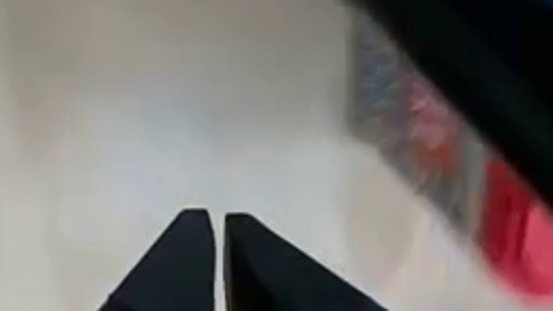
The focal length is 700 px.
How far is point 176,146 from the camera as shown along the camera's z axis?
185mm

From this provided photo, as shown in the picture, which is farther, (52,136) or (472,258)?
(472,258)

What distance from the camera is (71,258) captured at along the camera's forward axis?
190mm

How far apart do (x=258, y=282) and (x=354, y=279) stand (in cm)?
13.5

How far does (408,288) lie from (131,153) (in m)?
0.092

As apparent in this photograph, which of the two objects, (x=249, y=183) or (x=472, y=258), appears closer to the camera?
(x=249, y=183)

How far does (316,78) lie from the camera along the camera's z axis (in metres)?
0.187

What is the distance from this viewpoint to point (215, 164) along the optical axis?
0.622 feet

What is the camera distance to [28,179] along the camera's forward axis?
7.07 inches

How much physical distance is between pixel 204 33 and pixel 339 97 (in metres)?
0.041

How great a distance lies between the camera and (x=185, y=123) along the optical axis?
0.601ft

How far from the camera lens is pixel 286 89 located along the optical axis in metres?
0.186

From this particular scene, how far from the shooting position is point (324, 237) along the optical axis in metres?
0.205

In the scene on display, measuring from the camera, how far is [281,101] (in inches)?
7.37

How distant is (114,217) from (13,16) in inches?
2.42

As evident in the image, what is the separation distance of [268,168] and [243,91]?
23 mm

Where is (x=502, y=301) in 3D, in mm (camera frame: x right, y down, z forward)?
(66, 43, 225)

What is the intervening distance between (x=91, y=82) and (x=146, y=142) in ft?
0.073

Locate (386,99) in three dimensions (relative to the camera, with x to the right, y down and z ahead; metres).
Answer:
(0.028, -0.015, 0.194)

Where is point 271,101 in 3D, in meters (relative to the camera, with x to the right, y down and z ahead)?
(-0.002, -0.014, 0.187)
